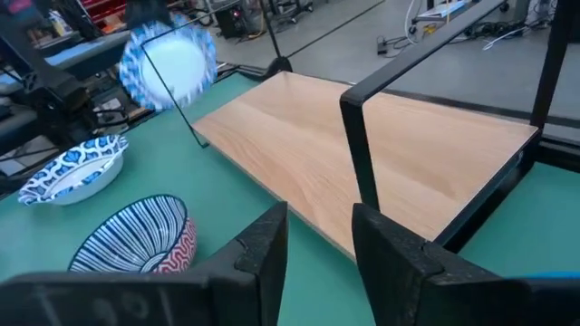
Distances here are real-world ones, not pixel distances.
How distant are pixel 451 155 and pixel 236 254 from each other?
10.19 inches

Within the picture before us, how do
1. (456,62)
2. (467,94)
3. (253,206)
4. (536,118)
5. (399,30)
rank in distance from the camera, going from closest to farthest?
(536,118)
(253,206)
(467,94)
(456,62)
(399,30)

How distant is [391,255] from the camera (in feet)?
0.239

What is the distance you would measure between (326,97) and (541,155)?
255 millimetres

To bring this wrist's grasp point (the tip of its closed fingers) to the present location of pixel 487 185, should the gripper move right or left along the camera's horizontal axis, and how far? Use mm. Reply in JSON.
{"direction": "right", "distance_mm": 146}

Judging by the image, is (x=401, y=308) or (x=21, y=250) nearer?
(x=401, y=308)

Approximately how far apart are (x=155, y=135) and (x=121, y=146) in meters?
0.088

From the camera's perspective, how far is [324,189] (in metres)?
0.280

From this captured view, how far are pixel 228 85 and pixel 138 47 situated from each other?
0.263 meters

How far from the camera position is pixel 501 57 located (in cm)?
229.3

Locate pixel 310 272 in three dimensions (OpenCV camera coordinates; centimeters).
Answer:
(1.5, 9.8, 27.0)

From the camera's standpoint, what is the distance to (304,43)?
410.2cm

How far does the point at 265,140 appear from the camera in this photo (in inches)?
14.82

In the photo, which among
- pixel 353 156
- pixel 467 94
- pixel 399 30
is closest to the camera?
pixel 353 156

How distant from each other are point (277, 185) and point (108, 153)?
1.392 ft

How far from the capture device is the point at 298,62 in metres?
3.647

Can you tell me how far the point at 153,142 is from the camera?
0.581 m

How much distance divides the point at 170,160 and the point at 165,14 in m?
0.233

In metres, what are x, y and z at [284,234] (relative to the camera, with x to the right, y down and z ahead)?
(-0.003, 0.022, 0.092)

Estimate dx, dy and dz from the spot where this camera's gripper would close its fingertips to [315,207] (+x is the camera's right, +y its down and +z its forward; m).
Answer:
(0.009, 0.020, 0.157)

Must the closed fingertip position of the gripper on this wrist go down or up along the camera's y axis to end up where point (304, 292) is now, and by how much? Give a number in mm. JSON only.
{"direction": "down", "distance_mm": 93}

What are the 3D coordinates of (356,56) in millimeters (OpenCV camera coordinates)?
(698, -1200, 3271)

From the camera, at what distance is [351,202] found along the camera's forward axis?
0.850 ft

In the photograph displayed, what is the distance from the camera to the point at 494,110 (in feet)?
5.900

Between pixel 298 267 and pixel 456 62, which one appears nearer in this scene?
pixel 298 267

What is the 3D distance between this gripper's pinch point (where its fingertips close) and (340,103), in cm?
4.3

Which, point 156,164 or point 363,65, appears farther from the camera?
point 363,65
